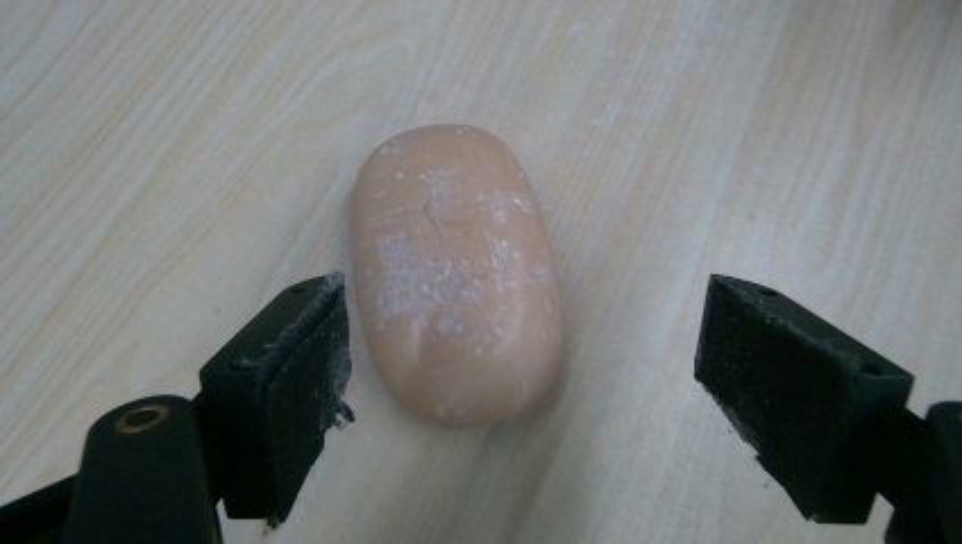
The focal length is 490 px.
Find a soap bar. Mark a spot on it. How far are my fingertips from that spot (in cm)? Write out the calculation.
Where the fingertips would meet: pixel (525, 300), depth ~ 11.2 cm
Soap bar: pixel (452, 268), depth ~ 13.4 cm
Forward = object depth - fingertip depth = 13.4 - 11.2 = 2.2 cm
Right of the fingertips ~ -1.8 cm
Down from the fingertips ~ -0.7 cm
Distance = sqrt(forward**2 + right**2 + down**2) = sqrt(2.2**2 + (-1.8)**2 + (-0.7)**2) = 2.9 cm
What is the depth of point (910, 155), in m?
0.170
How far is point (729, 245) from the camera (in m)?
0.162
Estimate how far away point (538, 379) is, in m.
0.134
